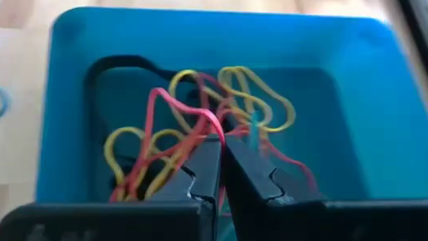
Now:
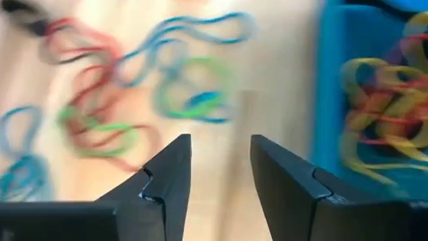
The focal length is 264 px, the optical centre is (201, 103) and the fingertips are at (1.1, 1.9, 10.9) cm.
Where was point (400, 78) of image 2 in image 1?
[158, 146]
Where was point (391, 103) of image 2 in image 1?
[150, 174]
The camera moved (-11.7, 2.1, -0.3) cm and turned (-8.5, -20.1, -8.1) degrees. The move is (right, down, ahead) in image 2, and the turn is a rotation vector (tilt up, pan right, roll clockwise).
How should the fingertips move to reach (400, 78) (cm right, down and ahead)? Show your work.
Match in image 1: (158, 146)
Lens distortion: small
With the camera's turn undone = (158, 146) rotated by (8.5, 20.1, 8.1) degrees = (249, 106)
Parallax in x = 249 - 400 = -151 px
Pixels from centre = 249 - 201 = 48 px
Depth = (focal length * move right - pixels from centre * move ahead) / parallax = (264 * (-11.7) - 48 * (-0.3)) / (-151) = (-3088.8 - (-14.4)) / (-151) = -3074.4 / (-151) = 20.4 cm
Right of the camera: about 15.6 cm
Down from the camera: about -2.0 cm
From the fingertips = (right, down, depth) - fingertips = (15.6, -2.0, 20.4) - (1.1, 1.9, 10.9) = (14.5, -3.9, 9.5) cm
Between the fingers? no
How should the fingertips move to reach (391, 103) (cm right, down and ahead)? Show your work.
Match in image 1: (150, 174)
Lens distortion: small
With the camera's turn undone = (150, 174) rotated by (8.5, 20.1, 8.1) degrees = (237, 131)
Parallax in x = 237 - 391 = -154 px
Pixels from centre = 237 - 201 = 36 px
Depth = (focal length * move right - pixels from centre * move ahead) / parallax = (264 * (-11.7) - 36 * (-0.3)) / (-154) = (-3088.8 - (-10.8)) / (-154) = -3078 / (-154) = 20.0 cm
Right of the camera: about 14.6 cm
Down from the camera: about 0.0 cm
From the fingertips = (right, down, depth) - fingertips = (14.6, 0.0, 20.0) - (1.1, 1.9, 10.9) = (13.5, -1.9, 9.1) cm
Between the fingers? no
